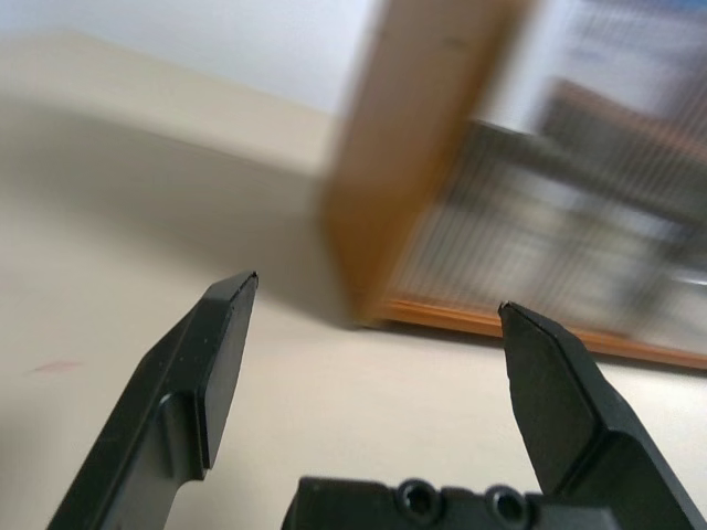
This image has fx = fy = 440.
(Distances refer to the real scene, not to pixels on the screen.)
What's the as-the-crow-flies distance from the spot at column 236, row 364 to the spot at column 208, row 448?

2.1 cm

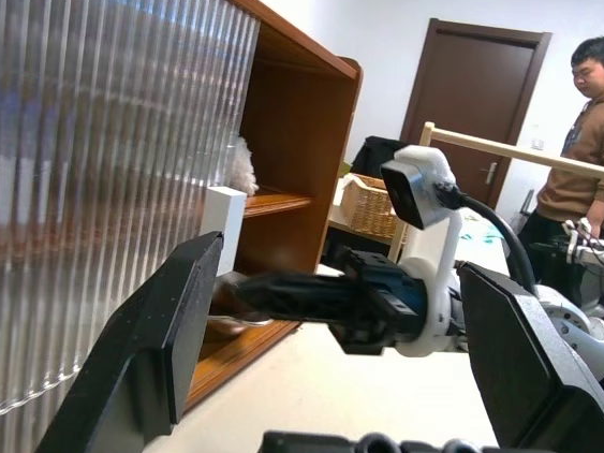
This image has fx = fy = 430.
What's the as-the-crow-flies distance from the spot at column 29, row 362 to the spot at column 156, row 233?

8.5 cm

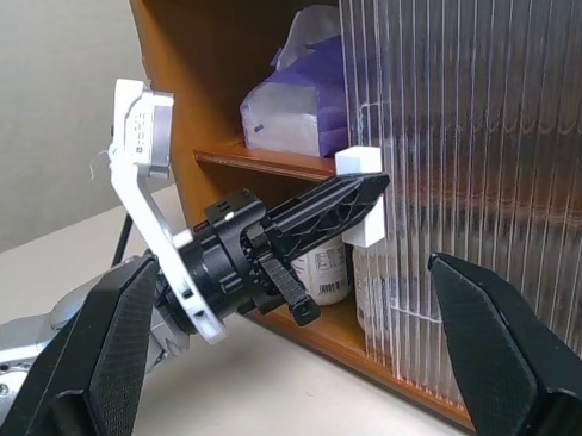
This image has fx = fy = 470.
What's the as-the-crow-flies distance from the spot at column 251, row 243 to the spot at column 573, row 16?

15.3 cm

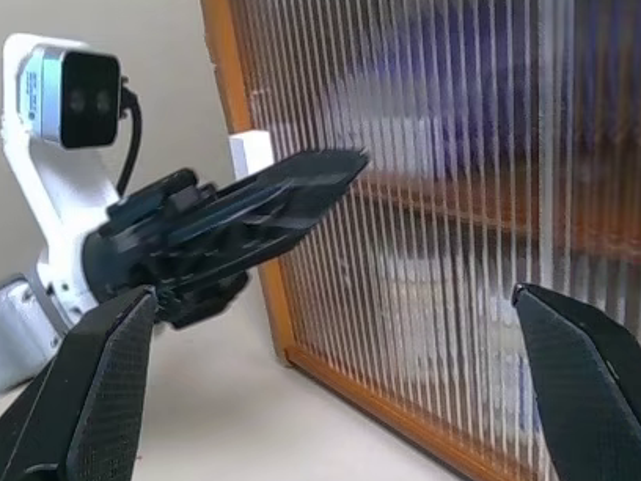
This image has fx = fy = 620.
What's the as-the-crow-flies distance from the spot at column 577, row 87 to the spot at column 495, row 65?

3.3 cm

